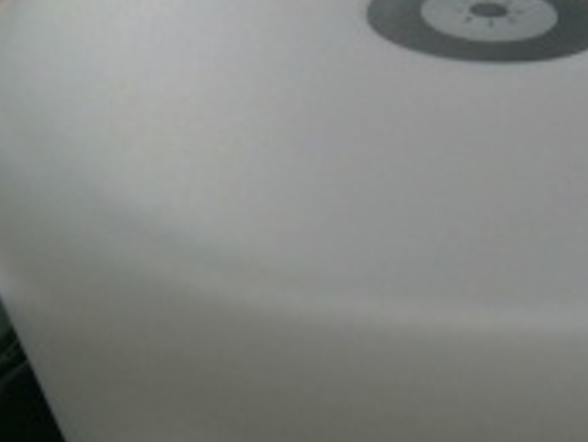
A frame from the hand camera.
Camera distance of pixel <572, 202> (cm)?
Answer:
The depth is 4.7 cm.
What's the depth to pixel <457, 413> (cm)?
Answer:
Around 4.3 cm.
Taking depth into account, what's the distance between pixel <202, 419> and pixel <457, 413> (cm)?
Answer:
About 1.6 cm apart.
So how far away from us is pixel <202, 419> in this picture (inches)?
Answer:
About 1.9 in.
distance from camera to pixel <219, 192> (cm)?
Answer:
Somewhere near 5.0 cm.
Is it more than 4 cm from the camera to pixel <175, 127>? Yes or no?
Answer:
yes
